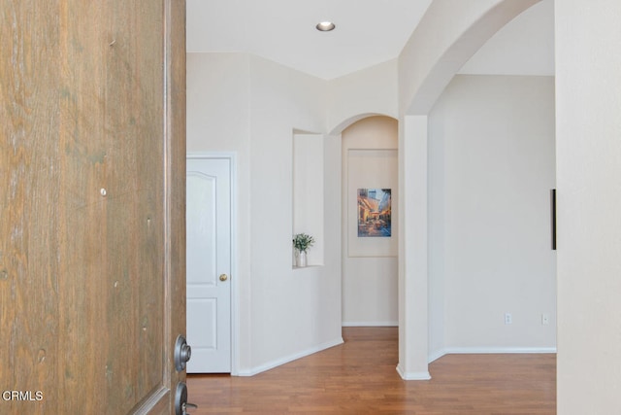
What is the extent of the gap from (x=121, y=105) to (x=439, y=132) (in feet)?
14.0

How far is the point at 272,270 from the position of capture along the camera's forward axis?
14.4 feet

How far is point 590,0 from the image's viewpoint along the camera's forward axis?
1.38 metres

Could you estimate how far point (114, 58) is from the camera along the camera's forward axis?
0.83 meters

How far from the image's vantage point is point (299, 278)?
4.66m

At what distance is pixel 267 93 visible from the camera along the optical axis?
4.37 m

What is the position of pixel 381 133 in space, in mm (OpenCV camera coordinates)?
(959, -992, 6031)

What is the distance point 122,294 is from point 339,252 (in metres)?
4.42

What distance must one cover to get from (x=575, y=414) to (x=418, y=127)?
2948 millimetres

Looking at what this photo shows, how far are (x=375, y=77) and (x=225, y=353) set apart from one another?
3.07 meters

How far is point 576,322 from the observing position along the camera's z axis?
146cm

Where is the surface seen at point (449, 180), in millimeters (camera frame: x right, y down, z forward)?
(1476, -288, 4754)

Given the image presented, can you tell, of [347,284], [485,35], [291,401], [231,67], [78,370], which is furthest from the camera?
[347,284]

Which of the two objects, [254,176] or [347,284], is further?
[347,284]

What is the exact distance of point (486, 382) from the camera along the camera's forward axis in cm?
389

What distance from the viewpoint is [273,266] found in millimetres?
4406

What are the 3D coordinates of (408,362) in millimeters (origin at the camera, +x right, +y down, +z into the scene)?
(878, 1375, 3998)

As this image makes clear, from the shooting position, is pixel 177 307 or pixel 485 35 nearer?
pixel 177 307

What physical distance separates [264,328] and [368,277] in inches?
83.1

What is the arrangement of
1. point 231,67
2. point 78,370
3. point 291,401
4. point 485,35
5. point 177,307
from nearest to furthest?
point 78,370 → point 177,307 → point 485,35 → point 291,401 → point 231,67

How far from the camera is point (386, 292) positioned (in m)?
6.00

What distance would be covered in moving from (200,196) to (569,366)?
3.39m

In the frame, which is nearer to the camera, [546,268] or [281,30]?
[281,30]
